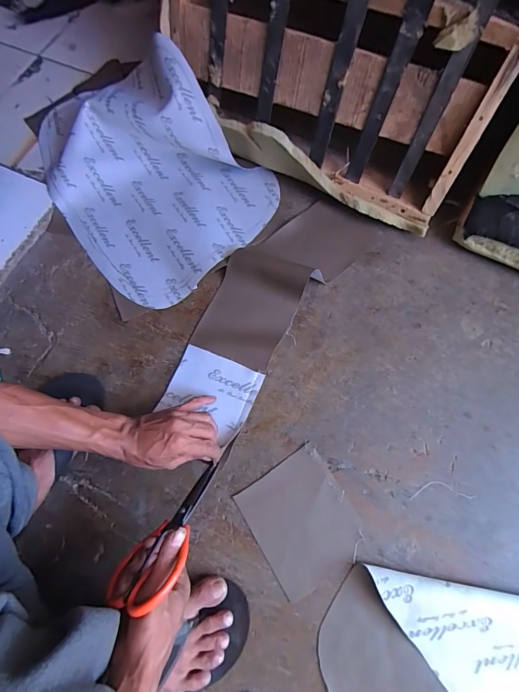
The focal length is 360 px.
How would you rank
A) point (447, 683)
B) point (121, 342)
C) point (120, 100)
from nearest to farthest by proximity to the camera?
point (447, 683) < point (121, 342) < point (120, 100)

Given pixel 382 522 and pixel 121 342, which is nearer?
pixel 382 522

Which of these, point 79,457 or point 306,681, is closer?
point 306,681

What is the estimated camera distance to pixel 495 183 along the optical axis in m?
0.55

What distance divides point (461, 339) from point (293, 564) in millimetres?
438

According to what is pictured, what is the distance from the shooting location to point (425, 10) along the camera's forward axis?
472mm

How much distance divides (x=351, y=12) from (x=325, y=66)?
74mm

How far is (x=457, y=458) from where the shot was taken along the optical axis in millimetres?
535

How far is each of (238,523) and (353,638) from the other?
0.20m

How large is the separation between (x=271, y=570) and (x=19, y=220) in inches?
29.82

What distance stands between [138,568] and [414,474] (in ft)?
1.30

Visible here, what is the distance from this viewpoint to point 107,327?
62.3 cm

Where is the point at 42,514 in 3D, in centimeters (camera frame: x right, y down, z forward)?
(-32.5, 25.3, 53.2)

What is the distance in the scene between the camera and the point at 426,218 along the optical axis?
617mm

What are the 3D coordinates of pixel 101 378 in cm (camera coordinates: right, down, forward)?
(-26.3, 5.3, 59.1)

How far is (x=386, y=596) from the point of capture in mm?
456

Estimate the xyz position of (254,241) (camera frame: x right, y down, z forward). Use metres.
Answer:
(-0.010, -0.196, 0.662)

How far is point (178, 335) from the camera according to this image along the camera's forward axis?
0.61 meters

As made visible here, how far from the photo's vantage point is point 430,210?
606mm

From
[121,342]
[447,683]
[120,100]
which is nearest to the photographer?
[447,683]

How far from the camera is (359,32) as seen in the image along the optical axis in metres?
0.51

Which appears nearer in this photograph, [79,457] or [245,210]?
[79,457]

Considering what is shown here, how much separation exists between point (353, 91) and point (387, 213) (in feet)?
0.66
